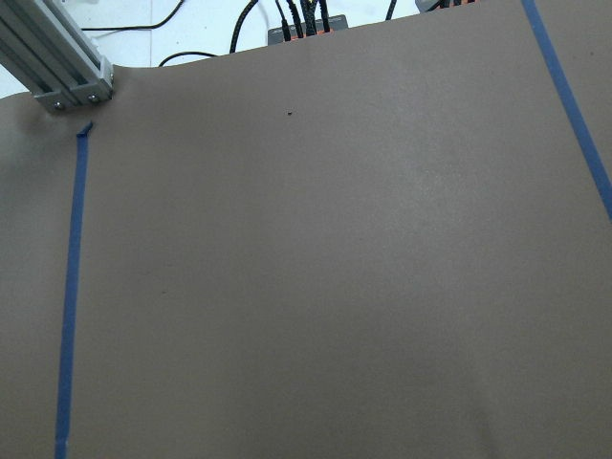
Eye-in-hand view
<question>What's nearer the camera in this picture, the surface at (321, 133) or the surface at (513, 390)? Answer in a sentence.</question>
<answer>Depth-wise, of the surface at (321, 133) and the surface at (513, 390), the nearer is the surface at (513, 390).</answer>
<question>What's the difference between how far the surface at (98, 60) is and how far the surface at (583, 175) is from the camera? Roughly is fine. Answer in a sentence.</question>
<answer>Along the optical axis, the surface at (98, 60) is offset behind the surface at (583, 175) by 7 centimetres.</answer>
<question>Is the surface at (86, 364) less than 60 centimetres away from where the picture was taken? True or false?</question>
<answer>True.</answer>
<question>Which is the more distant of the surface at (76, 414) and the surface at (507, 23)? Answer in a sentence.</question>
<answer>From the camera's viewpoint, the farther of the surface at (76, 414) and the surface at (507, 23) is the surface at (507, 23).</answer>
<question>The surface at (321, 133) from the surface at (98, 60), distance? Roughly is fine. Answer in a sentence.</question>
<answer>The real-world distance between the surface at (321, 133) and the surface at (98, 60) is approximately 21 centimetres.</answer>
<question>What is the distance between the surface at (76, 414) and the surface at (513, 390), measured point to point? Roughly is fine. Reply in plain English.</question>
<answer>Straight-line distance, the surface at (76, 414) to the surface at (513, 390): 29 centimetres.</answer>
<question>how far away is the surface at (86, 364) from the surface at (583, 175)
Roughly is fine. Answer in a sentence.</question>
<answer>Measured in 3D, the distance from the surface at (583, 175) to the surface at (86, 364) is 38 centimetres.</answer>
